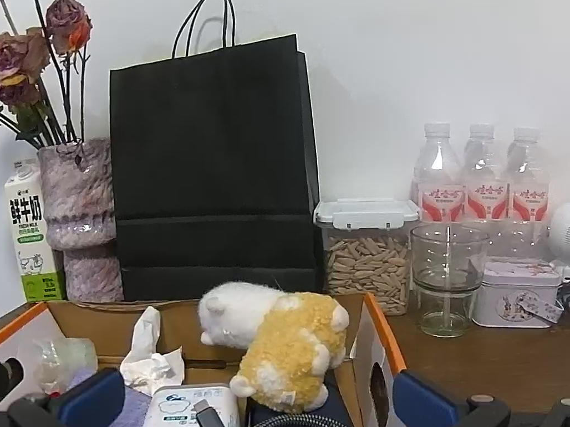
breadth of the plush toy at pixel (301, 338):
5.6 centimetres
